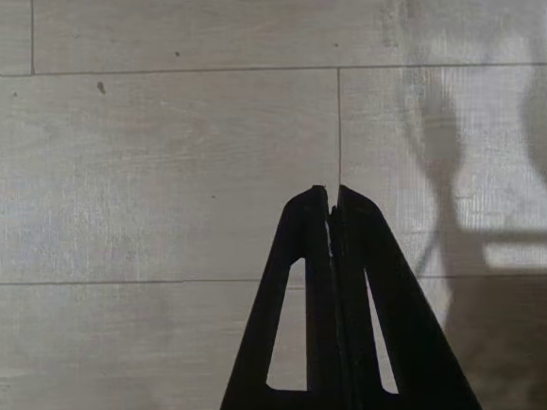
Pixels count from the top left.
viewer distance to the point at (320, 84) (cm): 57.7
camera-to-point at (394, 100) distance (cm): 57.5
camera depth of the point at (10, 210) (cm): 58.0
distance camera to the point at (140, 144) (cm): 57.9
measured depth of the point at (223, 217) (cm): 57.4
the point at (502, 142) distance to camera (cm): 57.0
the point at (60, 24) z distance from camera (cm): 58.6
